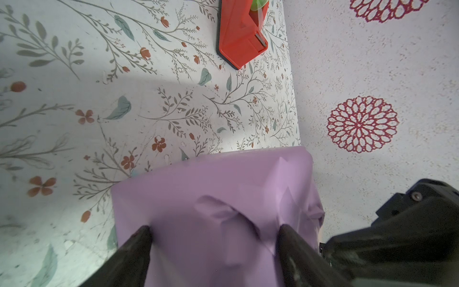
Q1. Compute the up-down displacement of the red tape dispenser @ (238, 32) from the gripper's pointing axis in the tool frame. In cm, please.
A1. up 11.6

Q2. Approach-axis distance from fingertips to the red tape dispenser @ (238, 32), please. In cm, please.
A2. 22.6

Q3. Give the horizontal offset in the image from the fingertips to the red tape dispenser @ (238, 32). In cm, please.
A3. right 3.1

